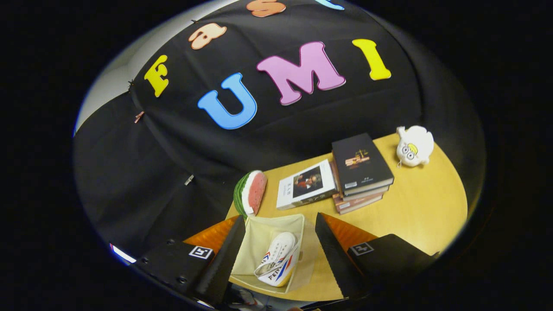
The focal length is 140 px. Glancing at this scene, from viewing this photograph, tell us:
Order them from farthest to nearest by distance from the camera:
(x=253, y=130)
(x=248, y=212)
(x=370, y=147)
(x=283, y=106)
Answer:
1. (x=253, y=130)
2. (x=283, y=106)
3. (x=248, y=212)
4. (x=370, y=147)

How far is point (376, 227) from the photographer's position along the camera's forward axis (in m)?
0.332

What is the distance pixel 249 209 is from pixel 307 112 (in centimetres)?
61.7

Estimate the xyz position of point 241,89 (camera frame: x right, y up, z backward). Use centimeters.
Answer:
(-20.3, 42.5, -62.8)

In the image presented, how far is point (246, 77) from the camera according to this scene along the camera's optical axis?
576 mm

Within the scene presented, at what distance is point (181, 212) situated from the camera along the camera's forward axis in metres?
0.805

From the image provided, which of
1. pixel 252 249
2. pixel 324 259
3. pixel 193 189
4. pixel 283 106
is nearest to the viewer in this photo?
pixel 324 259

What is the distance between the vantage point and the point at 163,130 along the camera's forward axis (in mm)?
784

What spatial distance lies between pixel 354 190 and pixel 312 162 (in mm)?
404

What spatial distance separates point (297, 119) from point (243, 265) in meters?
0.781

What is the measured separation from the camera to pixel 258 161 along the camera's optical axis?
95.1 cm

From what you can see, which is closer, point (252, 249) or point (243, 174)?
point (252, 249)

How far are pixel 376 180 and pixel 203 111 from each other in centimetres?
93.5

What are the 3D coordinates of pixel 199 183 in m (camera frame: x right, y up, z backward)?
(-0.678, -0.214, -1.043)

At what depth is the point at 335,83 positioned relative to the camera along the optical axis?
55.7 centimetres

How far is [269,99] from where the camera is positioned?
2.160 feet

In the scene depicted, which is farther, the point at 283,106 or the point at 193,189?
the point at 193,189

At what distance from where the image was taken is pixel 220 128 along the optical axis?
0.806 meters

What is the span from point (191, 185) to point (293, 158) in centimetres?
85.4

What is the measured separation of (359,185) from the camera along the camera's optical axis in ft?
1.232

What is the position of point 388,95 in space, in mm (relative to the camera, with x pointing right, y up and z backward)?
(600, 420, -529)

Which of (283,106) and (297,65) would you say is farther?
(283,106)

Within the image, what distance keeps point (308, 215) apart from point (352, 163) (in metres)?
0.283
